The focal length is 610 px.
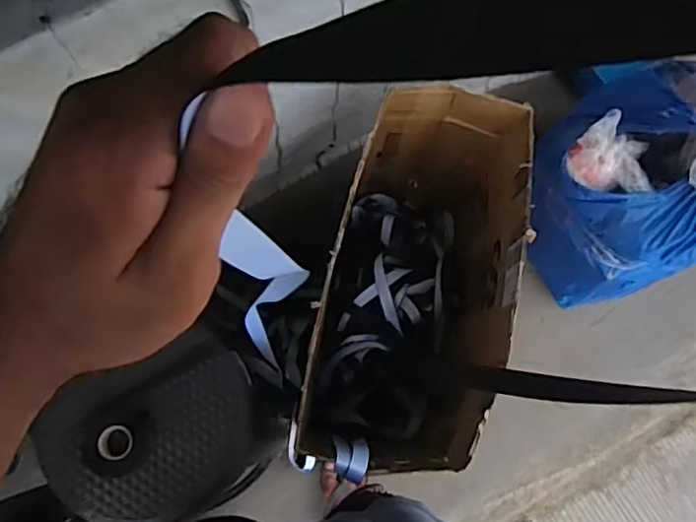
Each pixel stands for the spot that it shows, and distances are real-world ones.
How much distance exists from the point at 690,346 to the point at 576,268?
0.465 metres

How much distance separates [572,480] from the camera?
1575 mm

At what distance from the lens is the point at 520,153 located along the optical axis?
101.3 cm

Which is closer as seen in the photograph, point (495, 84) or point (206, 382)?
point (206, 382)

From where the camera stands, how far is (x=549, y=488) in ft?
5.093

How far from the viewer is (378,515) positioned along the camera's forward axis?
2.169ft

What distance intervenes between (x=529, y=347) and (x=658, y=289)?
0.354 metres

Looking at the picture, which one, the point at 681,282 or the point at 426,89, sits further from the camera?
the point at 681,282

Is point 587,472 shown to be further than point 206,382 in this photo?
Yes

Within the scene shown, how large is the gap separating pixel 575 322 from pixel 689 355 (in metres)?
0.308

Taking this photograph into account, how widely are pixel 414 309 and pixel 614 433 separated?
2.415 ft

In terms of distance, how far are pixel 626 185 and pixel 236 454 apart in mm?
822

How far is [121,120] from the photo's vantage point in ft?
0.547

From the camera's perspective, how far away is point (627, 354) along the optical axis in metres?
1.555

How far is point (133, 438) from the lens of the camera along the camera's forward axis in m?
0.887

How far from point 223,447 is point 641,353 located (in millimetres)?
1140

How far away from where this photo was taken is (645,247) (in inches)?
44.75

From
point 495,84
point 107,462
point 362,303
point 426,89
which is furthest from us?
point 495,84

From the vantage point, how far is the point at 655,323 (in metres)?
1.540

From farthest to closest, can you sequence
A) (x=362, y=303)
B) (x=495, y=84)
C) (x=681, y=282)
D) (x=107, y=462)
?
1. (x=681, y=282)
2. (x=495, y=84)
3. (x=362, y=303)
4. (x=107, y=462)

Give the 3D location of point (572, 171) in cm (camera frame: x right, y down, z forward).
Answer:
(41.2, -16.4, 111.5)

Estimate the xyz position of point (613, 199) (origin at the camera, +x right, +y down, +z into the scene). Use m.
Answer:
(0.489, -0.113, 1.118)

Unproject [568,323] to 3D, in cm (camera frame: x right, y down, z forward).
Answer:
(55.8, 15.9, 153.8)
